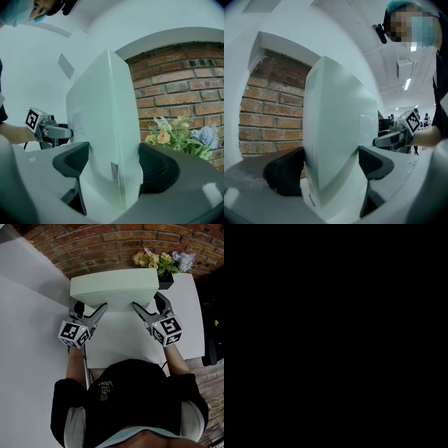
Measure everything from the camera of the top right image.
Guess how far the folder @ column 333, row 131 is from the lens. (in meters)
0.076 m.
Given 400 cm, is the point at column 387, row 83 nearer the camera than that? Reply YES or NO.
YES.
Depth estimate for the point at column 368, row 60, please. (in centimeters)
162.4 cm.
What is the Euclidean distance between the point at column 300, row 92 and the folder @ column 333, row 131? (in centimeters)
34.3 cm.
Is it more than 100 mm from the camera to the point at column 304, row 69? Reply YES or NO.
YES.
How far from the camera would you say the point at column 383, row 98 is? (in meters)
3.130 m.
